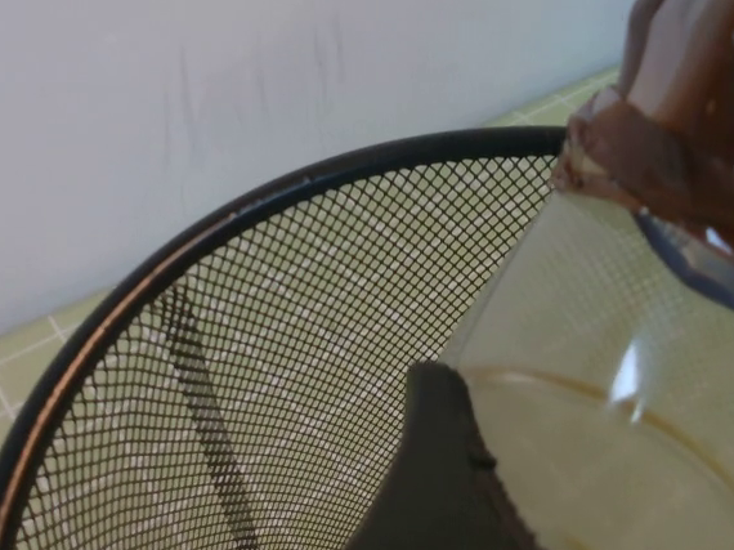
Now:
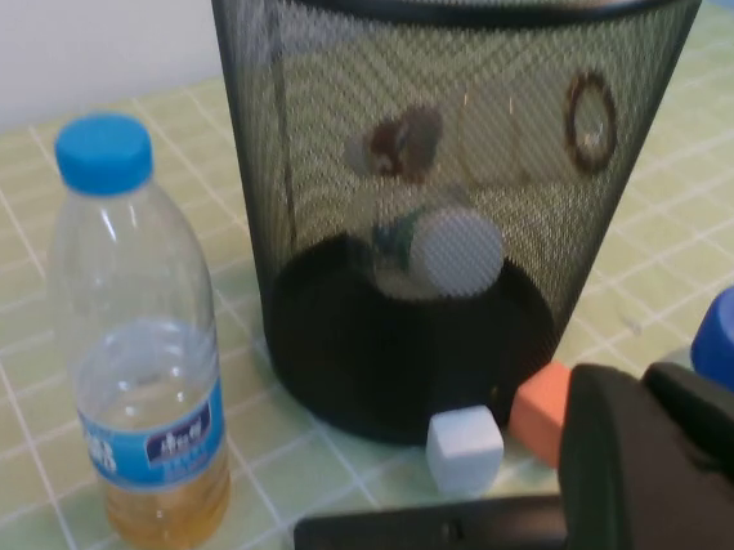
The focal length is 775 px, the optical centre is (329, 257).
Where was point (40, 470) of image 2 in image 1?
out of view
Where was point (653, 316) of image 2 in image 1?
out of view
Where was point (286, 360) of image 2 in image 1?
out of view
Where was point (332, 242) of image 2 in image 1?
out of view
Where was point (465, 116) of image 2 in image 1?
out of view
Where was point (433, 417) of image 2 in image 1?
out of view
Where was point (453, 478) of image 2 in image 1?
out of view
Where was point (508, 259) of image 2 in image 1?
out of view
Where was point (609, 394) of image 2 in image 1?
on the gripper
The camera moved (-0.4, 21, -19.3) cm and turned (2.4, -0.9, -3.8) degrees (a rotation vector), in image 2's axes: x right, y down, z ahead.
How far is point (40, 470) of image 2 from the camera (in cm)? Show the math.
Same point in image 1: out of view, so can't triangulate
Depth by eye: about 43.2 cm
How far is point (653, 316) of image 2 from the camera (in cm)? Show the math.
Same point in image 1: out of view, so can't triangulate
Depth by eye: about 50.7 cm
